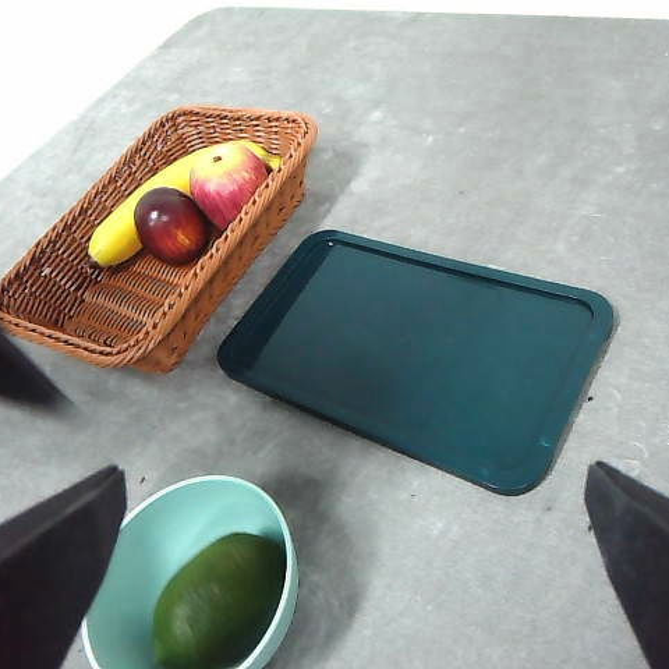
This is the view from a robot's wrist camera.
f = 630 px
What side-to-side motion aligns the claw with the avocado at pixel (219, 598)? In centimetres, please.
From here, 7 centimetres left.
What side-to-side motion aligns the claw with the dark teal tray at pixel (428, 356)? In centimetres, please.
From here, 5 centimetres right.
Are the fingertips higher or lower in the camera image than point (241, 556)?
The fingertips are higher in the camera image.
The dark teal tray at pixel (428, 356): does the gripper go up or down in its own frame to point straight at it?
You'd move down.
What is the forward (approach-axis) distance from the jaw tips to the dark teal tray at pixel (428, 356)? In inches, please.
Estimated 12 inches.
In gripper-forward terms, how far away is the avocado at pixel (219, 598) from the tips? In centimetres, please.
Approximately 16 centimetres.
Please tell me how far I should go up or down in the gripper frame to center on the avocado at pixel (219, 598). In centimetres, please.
Move the gripper 18 centimetres down.
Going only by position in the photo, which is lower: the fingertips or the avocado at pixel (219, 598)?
In the photo, the avocado at pixel (219, 598) appears lower than the fingertips.
